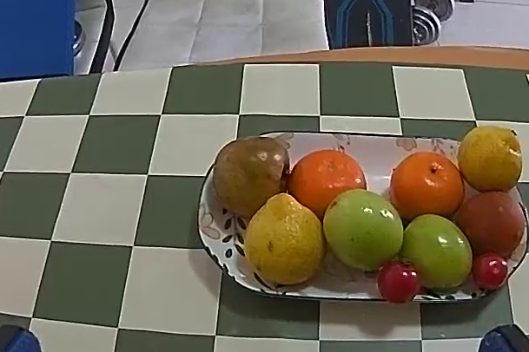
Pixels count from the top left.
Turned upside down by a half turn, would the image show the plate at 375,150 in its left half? yes
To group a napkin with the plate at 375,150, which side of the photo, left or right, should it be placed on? right
